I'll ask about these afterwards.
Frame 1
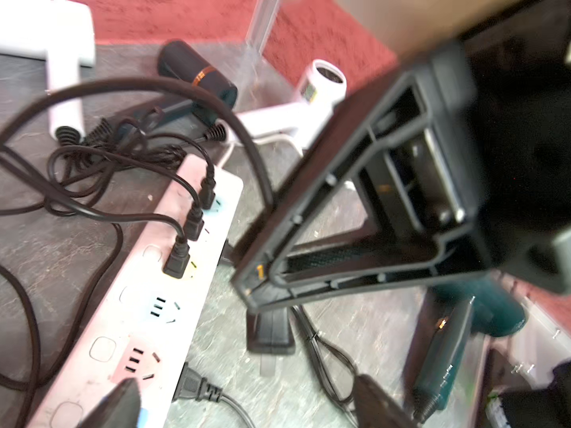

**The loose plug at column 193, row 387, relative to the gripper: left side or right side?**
left

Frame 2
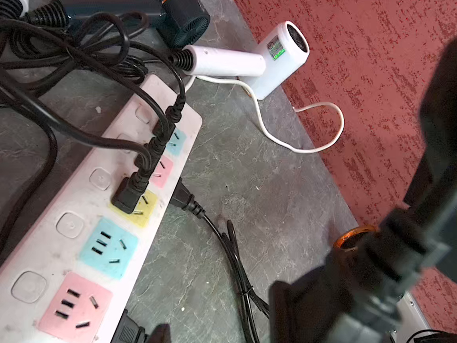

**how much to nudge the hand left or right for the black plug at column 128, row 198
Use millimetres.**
75 millimetres to the left

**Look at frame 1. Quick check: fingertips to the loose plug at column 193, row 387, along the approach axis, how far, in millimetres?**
79 millimetres

